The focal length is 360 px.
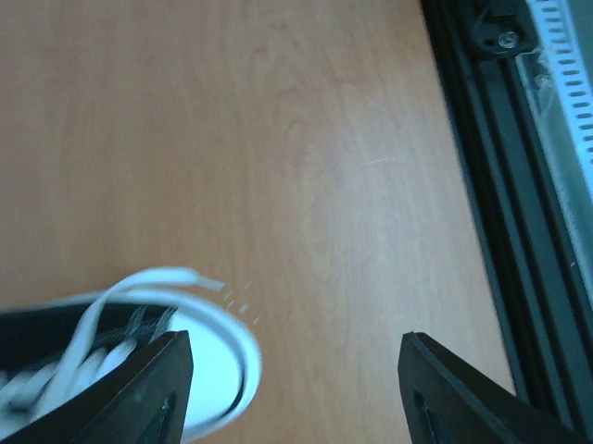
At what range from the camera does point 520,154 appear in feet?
1.032

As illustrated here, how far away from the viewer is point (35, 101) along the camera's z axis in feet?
0.879

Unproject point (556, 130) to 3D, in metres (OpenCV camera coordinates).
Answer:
(0.240, -0.085, 0.326)

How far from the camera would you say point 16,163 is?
258 mm

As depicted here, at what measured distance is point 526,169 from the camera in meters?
0.313

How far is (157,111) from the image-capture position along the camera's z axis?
0.279 meters

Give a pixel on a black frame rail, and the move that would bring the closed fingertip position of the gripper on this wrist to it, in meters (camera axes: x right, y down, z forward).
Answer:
(491, 185), offset (0.168, -0.067, 0.211)

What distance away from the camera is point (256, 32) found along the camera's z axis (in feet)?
0.995

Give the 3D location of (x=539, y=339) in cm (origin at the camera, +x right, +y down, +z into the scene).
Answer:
(19.6, 9.2, 28.4)

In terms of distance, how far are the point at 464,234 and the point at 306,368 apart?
16.6cm

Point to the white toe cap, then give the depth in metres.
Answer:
(211, 375), 0.212 metres

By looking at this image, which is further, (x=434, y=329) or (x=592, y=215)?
(x=592, y=215)

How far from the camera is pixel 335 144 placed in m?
0.295

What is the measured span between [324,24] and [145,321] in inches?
10.95

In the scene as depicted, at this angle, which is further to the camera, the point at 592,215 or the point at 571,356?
the point at 592,215

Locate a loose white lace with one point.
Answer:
(139, 281)

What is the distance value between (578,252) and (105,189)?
1.275 feet

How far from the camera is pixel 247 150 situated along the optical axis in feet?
0.932

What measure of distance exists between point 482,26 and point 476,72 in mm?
41

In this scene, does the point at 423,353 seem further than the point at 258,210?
No
